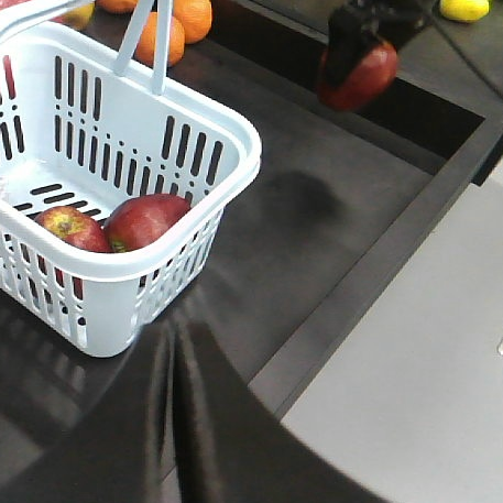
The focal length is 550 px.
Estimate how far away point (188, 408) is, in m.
0.09
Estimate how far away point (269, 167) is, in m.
0.63
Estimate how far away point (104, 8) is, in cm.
82.8
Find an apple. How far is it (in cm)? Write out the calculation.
Location: (142, 218)
Endpoints: (107, 235), (186, 200)
Span in pixels = √((186 - 107)² + (235 - 200)²) = 86 px
Actual span ≈ 7.6 cm
Distance from the camera = focal length · actual span / span in pixels = 550 · 7.6 / 86 = 48.6 cm
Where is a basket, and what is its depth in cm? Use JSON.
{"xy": [20, 118], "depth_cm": 54.1}
